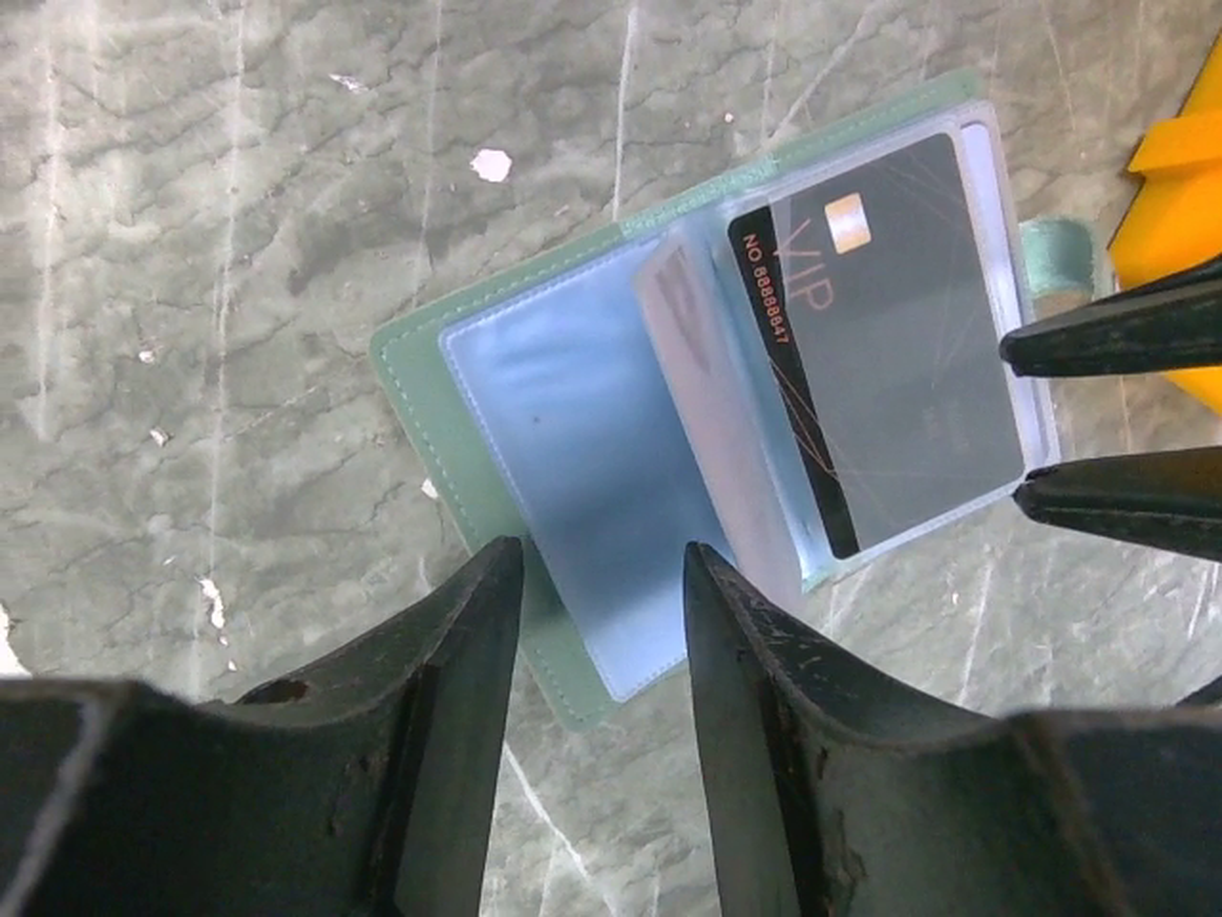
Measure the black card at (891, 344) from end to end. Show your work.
Real span ~ 8.4 cm
Endpoints: (835, 177), (947, 510)
Span in the image = sqrt((947 - 835)**2 + (510 - 177)**2) = 351 px
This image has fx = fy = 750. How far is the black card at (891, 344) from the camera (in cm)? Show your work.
Distance from the camera = focal length * real span / span in the image = 750 * 8.4 / 351 = 17.9 cm
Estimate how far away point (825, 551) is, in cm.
18.4
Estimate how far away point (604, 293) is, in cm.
15.6
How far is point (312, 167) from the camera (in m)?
0.141
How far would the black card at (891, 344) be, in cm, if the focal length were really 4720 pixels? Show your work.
Distance from the camera = focal length * real span / span in the image = 4720 * 8.4 / 351 = 113.0 cm
